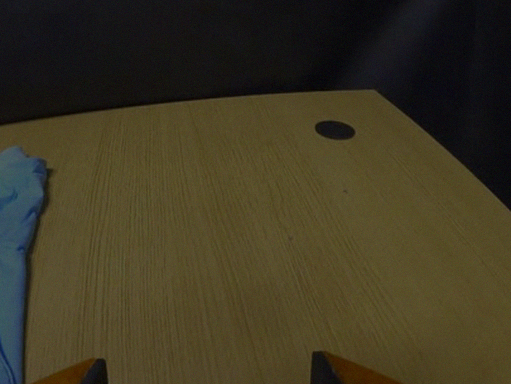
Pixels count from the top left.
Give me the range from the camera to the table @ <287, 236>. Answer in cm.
The depth of the table @ <287, 236> is 34.8 cm.
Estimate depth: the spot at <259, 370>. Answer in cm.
Measured from the camera, the spot at <259, 370> is 23.9 cm away.
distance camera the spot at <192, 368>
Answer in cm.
The spot at <192, 368> is at a depth of 23.8 cm.
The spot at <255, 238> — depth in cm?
The spot at <255, 238> appears at a camera distance of 34.5 cm.
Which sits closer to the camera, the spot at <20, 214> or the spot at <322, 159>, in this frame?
Of the spot at <20, 214> and the spot at <322, 159>, the camera is closer to the spot at <20, 214>.
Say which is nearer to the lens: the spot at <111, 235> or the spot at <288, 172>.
Of the spot at <111, 235> and the spot at <288, 172>, nearest the camera position is the spot at <111, 235>.
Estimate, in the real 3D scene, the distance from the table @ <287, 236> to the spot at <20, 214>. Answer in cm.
The distance from the table @ <287, 236> to the spot at <20, 214> is 25.5 cm.
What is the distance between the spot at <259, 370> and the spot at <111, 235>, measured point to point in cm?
The spot at <259, 370> and the spot at <111, 235> sit about 18.9 cm from each other.
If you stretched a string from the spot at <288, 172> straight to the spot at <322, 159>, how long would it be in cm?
Measured in 3D, the distance from the spot at <288, 172> to the spot at <322, 159> is 5.0 cm.
